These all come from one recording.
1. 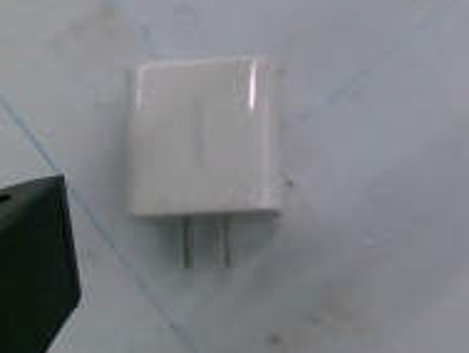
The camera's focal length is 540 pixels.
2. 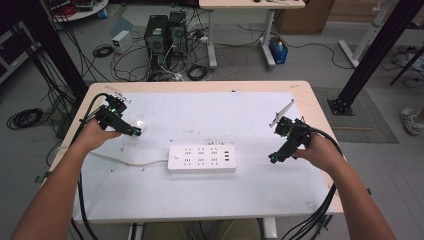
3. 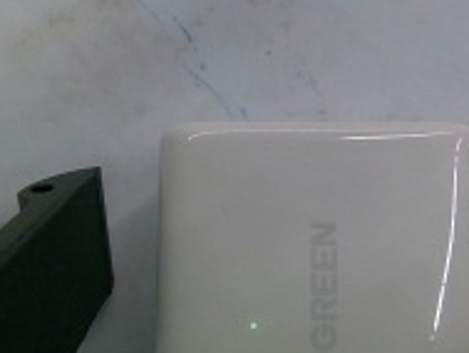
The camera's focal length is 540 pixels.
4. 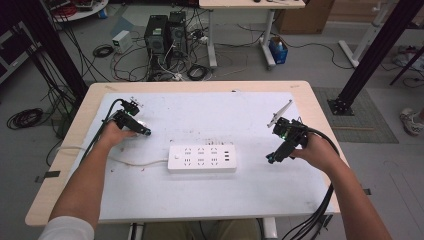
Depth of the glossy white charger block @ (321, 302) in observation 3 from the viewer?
The glossy white charger block @ (321, 302) in observation 3 sits about 7.0 cm away.
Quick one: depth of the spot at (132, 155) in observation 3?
10.3 cm from the camera.
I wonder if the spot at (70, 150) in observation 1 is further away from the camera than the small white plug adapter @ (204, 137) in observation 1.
yes
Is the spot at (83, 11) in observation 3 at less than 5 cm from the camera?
no
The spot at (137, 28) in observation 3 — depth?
10.7 cm.
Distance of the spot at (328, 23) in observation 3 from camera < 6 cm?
no
